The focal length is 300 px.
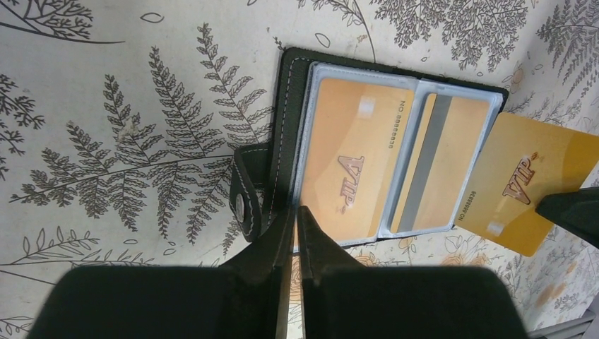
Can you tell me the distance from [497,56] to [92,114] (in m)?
0.217

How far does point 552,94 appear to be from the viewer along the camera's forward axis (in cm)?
23.0

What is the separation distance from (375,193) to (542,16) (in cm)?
15.9

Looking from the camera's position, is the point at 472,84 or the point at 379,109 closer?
the point at 379,109

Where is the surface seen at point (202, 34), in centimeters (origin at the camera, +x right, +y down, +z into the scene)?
(-3.6, -5.0, 11.0)

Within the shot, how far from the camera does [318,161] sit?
0.145 m

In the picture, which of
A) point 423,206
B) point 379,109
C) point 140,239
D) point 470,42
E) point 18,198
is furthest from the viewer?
point 423,206

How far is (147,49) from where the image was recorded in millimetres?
105

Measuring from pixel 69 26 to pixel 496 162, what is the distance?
225 mm

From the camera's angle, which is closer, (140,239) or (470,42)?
(140,239)

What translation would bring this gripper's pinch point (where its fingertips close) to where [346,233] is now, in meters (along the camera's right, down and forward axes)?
(0.028, 0.015, 0.022)

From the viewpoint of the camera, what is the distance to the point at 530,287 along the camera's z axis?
1.194 feet

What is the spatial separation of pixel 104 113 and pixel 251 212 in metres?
0.062

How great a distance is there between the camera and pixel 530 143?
7.07 inches

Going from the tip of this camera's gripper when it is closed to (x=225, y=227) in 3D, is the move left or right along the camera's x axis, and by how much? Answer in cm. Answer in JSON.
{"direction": "left", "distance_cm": 3.4}

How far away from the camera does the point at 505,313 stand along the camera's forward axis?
0.031m

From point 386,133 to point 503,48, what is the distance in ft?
0.337

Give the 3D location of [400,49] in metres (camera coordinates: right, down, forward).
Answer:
(0.050, -0.062, 0.152)

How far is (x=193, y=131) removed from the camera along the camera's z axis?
12.2 centimetres

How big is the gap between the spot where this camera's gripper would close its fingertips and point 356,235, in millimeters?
46

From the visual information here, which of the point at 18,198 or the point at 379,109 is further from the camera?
the point at 379,109

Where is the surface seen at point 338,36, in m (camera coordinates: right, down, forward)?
(0.017, -0.061, 0.134)

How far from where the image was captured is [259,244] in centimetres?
9.4

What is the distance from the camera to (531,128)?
17.7 centimetres

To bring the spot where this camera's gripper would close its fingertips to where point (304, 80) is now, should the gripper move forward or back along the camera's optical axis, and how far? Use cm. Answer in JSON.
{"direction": "back", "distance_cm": 2.1}

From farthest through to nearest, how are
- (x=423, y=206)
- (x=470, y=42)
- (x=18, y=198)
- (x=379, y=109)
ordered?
(x=423, y=206), (x=470, y=42), (x=379, y=109), (x=18, y=198)
